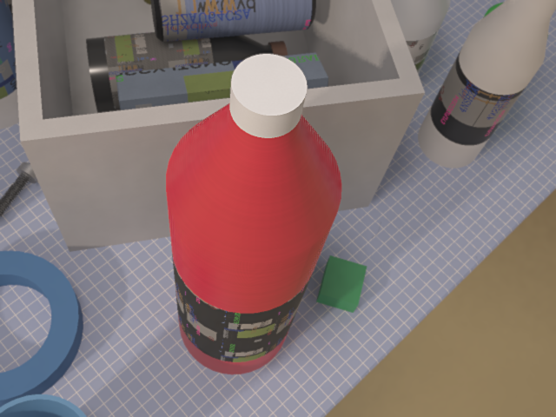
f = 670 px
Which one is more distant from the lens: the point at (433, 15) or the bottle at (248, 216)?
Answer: Looks like the point at (433, 15).
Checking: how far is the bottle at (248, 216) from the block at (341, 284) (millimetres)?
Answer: Approximately 258 mm.
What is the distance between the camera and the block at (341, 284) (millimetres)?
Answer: Close to 542 mm.
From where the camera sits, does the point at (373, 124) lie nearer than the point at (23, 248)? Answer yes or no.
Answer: yes
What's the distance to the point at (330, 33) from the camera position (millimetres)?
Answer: It's about 589 mm away.
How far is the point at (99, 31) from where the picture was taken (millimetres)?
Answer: Close to 653 mm.
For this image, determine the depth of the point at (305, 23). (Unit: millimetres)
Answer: Its depth is about 569 mm.
